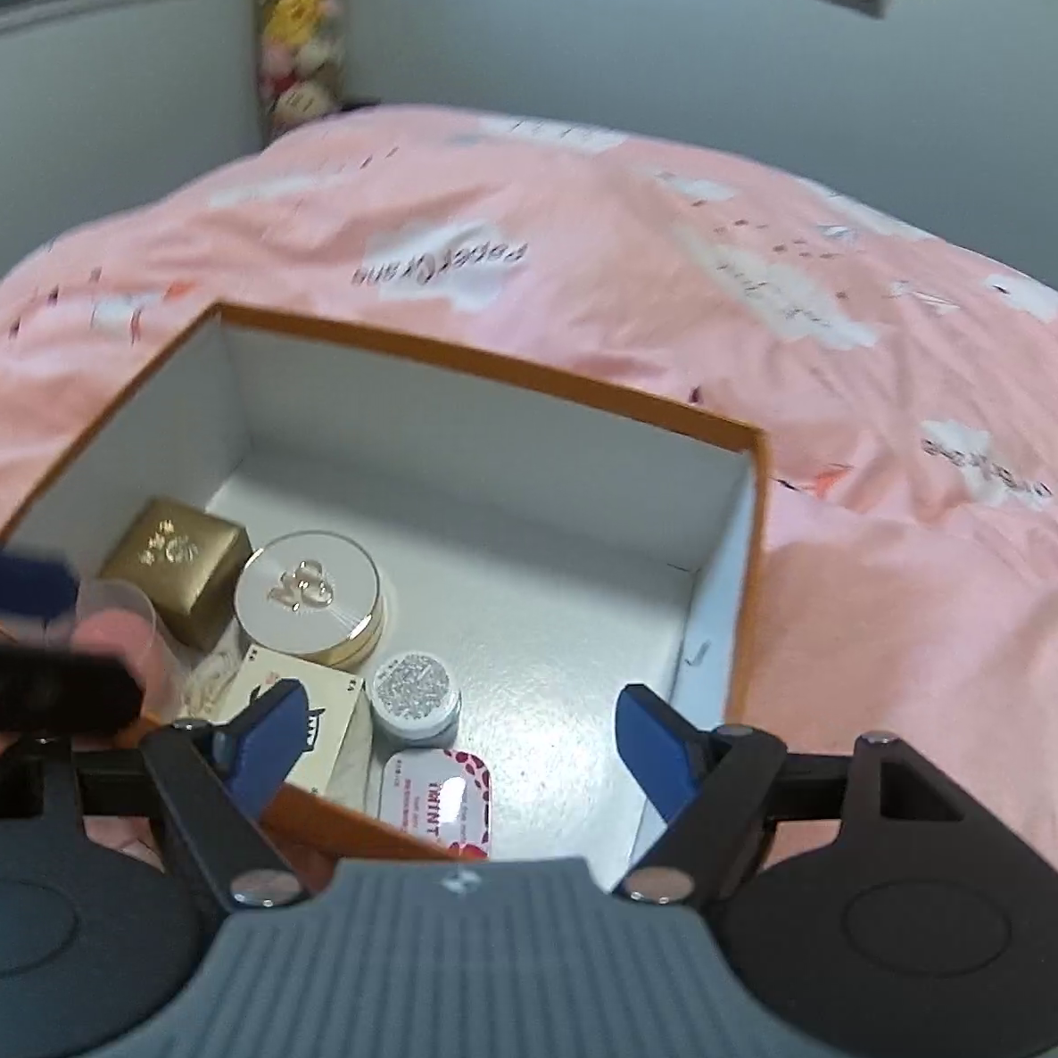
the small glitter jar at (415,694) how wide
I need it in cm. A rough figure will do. 4 centimeters
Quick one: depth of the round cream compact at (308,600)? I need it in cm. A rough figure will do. 32 centimeters
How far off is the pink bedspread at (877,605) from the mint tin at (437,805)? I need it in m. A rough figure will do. 0.22 meters
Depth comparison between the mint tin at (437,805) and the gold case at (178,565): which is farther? the gold case
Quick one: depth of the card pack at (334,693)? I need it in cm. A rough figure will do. 29 centimeters
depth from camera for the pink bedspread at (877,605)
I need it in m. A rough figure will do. 0.27 meters
